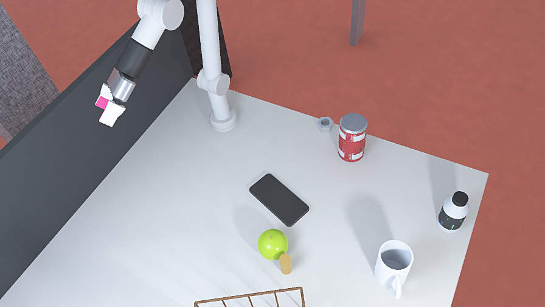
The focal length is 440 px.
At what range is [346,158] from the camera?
1107 mm

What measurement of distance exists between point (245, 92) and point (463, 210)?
168.4cm

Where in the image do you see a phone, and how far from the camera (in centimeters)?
(279,200), 106.0 centimeters

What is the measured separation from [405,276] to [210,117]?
0.65 metres

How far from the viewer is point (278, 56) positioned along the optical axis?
2.60m

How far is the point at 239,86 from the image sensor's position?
2.47m

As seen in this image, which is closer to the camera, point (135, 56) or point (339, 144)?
point (135, 56)

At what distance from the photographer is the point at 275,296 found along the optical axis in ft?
2.69

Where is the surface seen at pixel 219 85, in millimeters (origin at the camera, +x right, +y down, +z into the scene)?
(-131, -168, 1088)

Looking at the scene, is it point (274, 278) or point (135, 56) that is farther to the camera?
point (274, 278)

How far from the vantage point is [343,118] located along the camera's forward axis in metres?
1.05

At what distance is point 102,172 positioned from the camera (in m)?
1.14

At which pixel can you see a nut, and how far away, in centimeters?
(325, 127), 116.8 centimeters

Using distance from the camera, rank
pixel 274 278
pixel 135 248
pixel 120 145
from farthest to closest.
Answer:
pixel 120 145, pixel 135 248, pixel 274 278

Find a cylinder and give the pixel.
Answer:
[285,264]

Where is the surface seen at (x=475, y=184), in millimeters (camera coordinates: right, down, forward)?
(485, 73, 1048)

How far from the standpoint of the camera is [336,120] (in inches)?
88.94

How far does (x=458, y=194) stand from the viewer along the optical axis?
910mm

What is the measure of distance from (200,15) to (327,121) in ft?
1.44

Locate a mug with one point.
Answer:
(396,261)

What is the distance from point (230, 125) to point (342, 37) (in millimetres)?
1665
